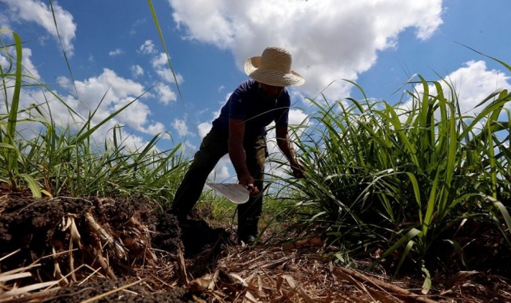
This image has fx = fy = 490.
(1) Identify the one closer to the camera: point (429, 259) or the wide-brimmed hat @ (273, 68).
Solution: Point (429, 259)
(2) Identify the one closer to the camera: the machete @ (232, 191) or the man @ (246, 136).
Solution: The machete
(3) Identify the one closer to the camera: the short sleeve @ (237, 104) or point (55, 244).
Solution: Point (55, 244)
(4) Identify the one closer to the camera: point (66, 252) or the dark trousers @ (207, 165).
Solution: Point (66, 252)
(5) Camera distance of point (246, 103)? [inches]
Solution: 113.7 in
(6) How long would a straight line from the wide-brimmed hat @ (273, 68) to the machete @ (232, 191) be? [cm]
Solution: 88.5 cm
